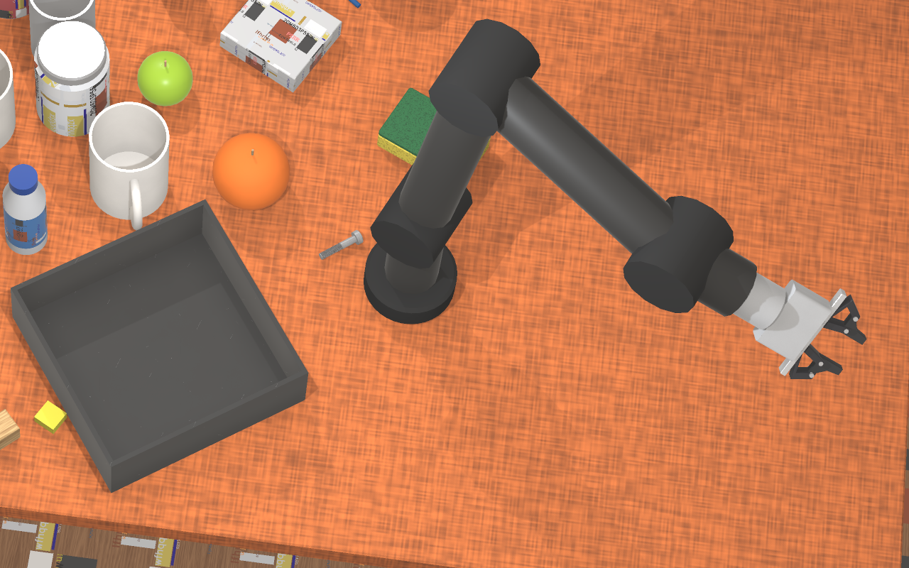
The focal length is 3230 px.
[INFO] the block at (x=50, y=417) camera distance: 11.0 ft
[INFO] depth at the bin at (x=158, y=345): 11.2 ft
[INFO] straight-line distance the block at (x=50, y=417) to the bolt at (x=343, y=244): 1.2 ft
[INFO] the spot at pixel (x=65, y=328) distance from the bottle at (x=25, y=211): 0.5 ft
[INFO] the spot at pixel (x=65, y=328) depth from viewpoint: 11.2 ft
